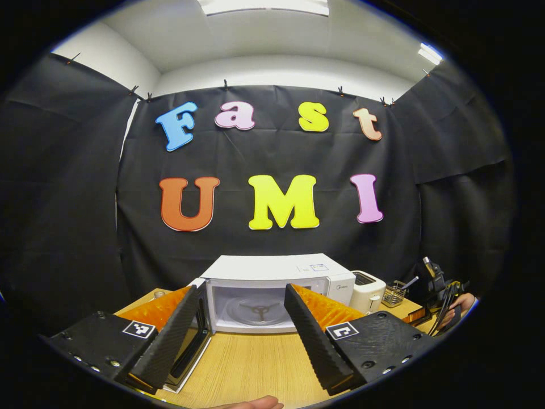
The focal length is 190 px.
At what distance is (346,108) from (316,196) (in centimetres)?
71.5

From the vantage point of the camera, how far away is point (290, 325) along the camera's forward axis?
42.8 cm

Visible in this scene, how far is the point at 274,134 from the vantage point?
0.900 meters

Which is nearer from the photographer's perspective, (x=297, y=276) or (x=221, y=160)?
(x=297, y=276)

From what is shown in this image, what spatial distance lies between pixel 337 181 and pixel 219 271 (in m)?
0.723

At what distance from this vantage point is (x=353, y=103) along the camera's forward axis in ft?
3.150

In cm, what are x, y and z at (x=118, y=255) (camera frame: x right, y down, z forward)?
(-73.6, 28.9, 61.3)

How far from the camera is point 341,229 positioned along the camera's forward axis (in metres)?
0.826

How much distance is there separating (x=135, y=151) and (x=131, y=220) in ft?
1.387

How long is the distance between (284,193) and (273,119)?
48.6 cm

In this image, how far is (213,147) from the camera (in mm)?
835

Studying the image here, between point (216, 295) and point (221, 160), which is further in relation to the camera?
point (221, 160)

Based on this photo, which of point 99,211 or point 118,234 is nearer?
point 99,211

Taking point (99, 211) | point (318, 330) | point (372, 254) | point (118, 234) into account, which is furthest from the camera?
point (372, 254)

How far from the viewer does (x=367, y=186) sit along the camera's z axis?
0.859 metres

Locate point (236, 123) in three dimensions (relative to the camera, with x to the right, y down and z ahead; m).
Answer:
(-0.183, -0.502, 0.884)

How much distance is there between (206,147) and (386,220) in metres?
1.039

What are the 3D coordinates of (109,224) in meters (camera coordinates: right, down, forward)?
(-0.759, 0.105, 0.595)

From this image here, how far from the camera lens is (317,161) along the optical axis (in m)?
0.896

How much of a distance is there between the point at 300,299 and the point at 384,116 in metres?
1.396

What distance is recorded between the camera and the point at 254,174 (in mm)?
850

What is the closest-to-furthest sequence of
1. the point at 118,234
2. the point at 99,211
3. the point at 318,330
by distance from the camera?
1. the point at 318,330
2. the point at 99,211
3. the point at 118,234

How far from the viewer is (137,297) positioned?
0.630 metres
